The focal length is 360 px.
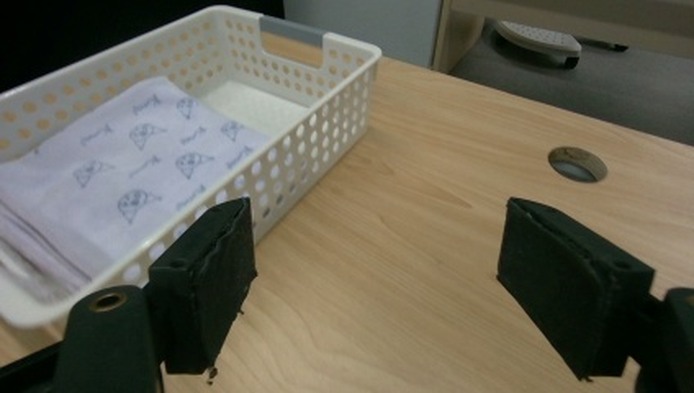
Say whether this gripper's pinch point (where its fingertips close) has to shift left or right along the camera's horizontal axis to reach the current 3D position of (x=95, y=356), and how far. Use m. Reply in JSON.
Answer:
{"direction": "left", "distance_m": 0.043}

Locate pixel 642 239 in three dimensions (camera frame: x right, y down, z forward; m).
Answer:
(0.221, 0.033, 0.264)

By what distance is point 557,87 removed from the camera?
1.464m

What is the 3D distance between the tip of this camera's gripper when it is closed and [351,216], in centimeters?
17.1

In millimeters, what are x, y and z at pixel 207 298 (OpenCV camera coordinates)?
(-26, 19, 67)

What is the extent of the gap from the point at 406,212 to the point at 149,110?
0.820ft

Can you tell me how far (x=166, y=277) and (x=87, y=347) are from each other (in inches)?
0.59

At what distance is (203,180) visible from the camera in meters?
0.279

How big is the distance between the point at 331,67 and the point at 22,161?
26.6 centimetres

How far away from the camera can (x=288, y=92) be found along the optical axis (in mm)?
383

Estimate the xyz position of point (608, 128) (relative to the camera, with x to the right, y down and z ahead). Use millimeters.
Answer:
(265, -68, 357)

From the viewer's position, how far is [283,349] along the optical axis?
0.214m

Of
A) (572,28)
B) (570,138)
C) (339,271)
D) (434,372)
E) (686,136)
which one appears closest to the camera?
(434,372)

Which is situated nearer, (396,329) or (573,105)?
(396,329)

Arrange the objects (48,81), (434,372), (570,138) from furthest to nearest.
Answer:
1. (570,138)
2. (48,81)
3. (434,372)

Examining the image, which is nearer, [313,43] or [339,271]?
[339,271]

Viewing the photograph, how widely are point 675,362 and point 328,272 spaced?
0.679ft

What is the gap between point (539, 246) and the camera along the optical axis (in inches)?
3.18

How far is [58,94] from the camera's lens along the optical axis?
11.24 inches

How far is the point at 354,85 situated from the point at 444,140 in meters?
0.116

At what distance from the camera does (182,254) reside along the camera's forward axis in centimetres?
6.7

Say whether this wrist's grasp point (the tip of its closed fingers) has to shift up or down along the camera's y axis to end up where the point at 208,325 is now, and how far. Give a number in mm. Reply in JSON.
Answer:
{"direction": "down", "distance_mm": 18}

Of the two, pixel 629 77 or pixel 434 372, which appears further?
pixel 629 77

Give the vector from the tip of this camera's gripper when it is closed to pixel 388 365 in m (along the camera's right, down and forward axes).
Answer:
(0.016, 0.093, 0.095)

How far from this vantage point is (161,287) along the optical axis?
0.205 feet

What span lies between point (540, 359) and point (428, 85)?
306mm

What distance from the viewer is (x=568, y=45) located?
1509 millimetres
